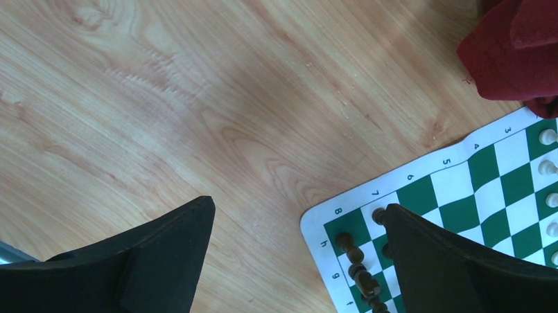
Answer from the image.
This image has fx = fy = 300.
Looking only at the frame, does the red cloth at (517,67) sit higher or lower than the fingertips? The red cloth at (517,67) is higher in the frame.
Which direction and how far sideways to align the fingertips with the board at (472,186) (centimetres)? 16.9 cm right.
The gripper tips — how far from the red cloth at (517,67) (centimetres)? Around 12.0 cm to the red cloth at (517,67).
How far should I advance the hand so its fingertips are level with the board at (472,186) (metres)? 0.096 m from the fingertips.
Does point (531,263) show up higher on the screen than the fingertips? No.
